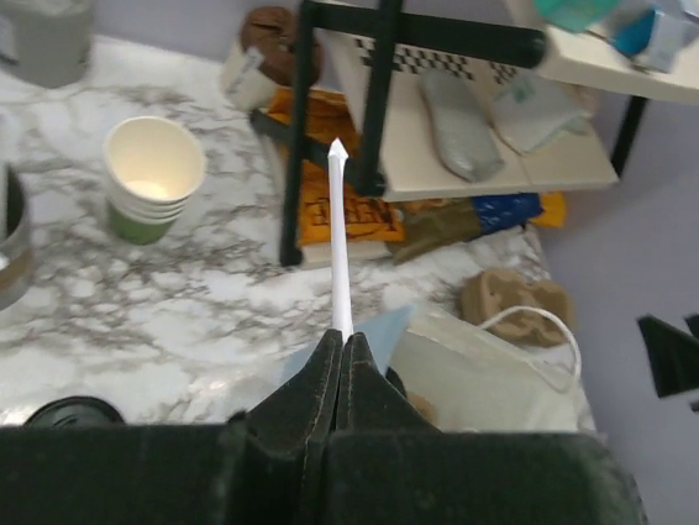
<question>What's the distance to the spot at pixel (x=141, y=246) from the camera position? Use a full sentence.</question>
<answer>Along the camera's viewing axis, the spot at pixel (x=141, y=246) is 0.582 meters out.</answer>
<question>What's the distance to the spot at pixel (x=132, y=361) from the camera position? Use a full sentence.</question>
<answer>Along the camera's viewing axis, the spot at pixel (x=132, y=361) is 0.532 meters out.</answer>
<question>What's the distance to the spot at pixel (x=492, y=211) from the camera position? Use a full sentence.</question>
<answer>Along the camera's viewing axis, the spot at pixel (x=492, y=211) is 0.828 meters out.</answer>
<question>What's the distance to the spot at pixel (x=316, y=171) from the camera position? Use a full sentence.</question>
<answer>Along the camera's viewing axis, the spot at pixel (x=316, y=171) is 0.669 meters out.</answer>
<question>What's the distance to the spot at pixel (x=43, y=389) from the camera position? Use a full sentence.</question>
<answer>Along the camera's viewing axis, the spot at pixel (x=43, y=389) is 0.484 meters out.</answer>
